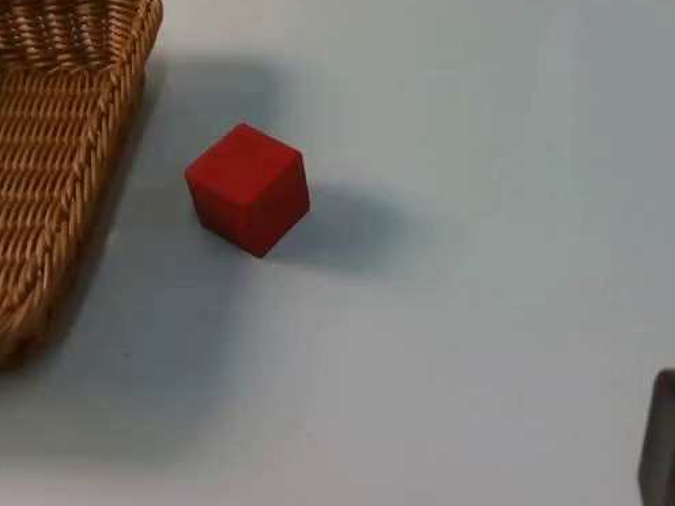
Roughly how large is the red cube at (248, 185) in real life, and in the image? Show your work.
Actual span ≈ 6.6 cm
Edge pixels: (211, 148), (290, 227)
Apparent span = √((290 − 211)² + (227 − 148)²) = 112 px
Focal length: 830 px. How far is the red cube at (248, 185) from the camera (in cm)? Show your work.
Depth = focal length × actual span / apparent span = 830 × 6.6 / 112 = 48.9 cm
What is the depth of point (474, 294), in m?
0.473
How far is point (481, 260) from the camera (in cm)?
48.9
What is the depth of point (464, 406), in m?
0.428
